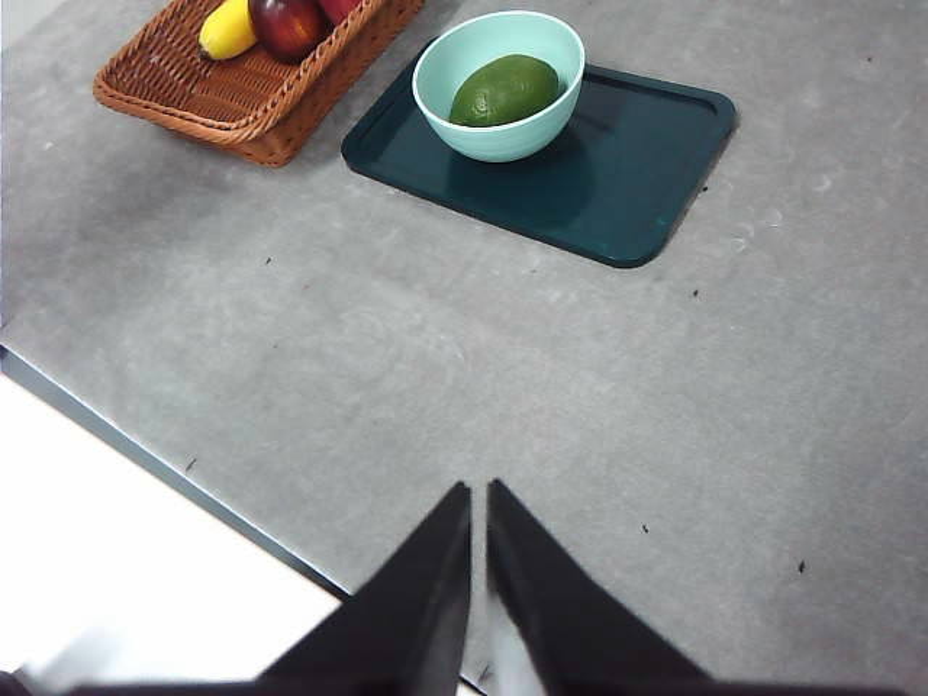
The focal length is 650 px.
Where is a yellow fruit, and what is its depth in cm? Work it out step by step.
Pixel: (228, 28)
Edges: (197, 36), (250, 24)
Apparent size = √((250 − 197)² + (36 − 24)²) = 54 px
Actual size ≈ 4.6 cm
Depth = focal length × actual size ÷ apparent size = 650 × 4.6 ÷ 54 = 55.4 cm
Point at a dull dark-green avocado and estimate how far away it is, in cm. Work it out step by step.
Pixel: (503, 90)
Edges: (452, 108), (556, 73)
Apparent size = √((556 − 452)² + (108 − 73)²) = 110 px
Actual size ≈ 7.6 cm
Depth = focal length × actual size ÷ apparent size = 650 × 7.6 ÷ 110 = 44.9 cm
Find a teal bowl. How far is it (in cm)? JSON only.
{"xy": [479, 128], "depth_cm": 42.3}
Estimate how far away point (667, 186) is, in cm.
44.2
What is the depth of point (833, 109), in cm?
45.5
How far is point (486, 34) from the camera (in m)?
0.478
